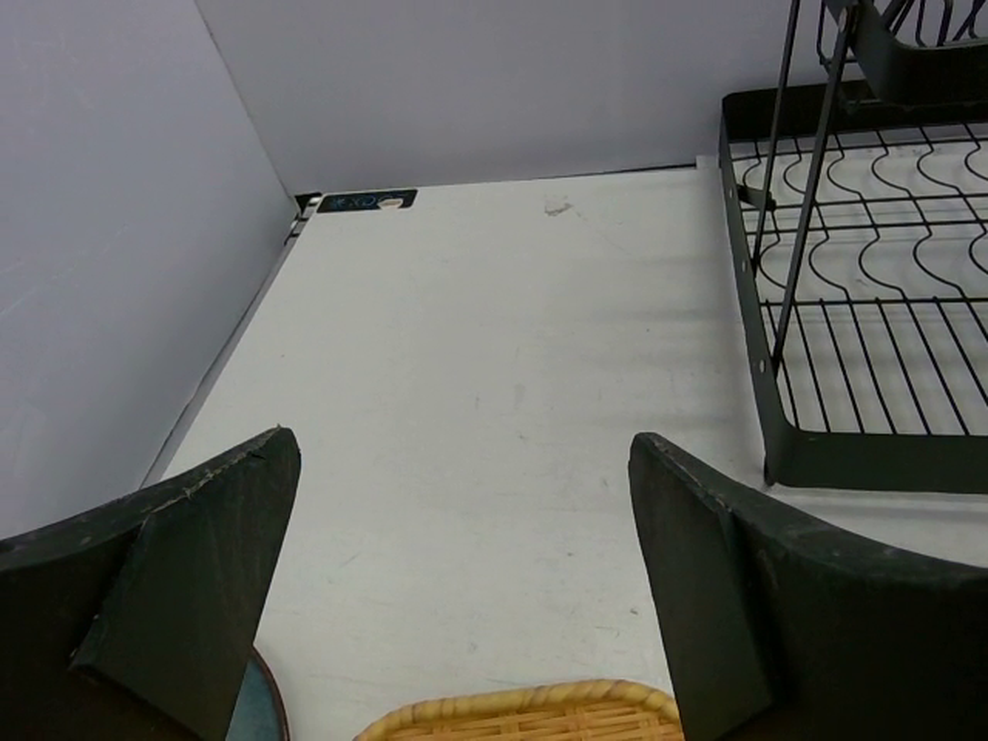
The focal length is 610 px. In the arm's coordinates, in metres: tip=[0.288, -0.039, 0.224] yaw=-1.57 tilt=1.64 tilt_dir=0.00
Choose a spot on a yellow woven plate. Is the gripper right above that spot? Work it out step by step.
Yellow woven plate: pixel (581, 710)
Spot straight below the gripper: (531, 684)
Gap right in the image ≈ 0.023 m
Gap up in the image ≈ -0.012 m
Image right, in the arm's axes = (cos(yaw), sin(yaw)) = (cos(-1.57), sin(-1.57)) = (0.001, -1.000)
Image up, in the arm's axes = (-sin(yaw), cos(yaw)) = (1.000, 0.001)
Move = gap right × image right + gap up × image up = 0.023 × (0.001, -1.000) + (-0.012) × (1.000, 0.001) = (-0.012, -0.023) m
New position = tip + move = (0.288, -0.039) + (-0.012, -0.023) = (0.276, -0.062) m
Distance to move = √((-0.012)² + (-0.023)²) = 0.026 m
Lined up (within 0.02 m)? 0.026 ≥ 0.02, so no
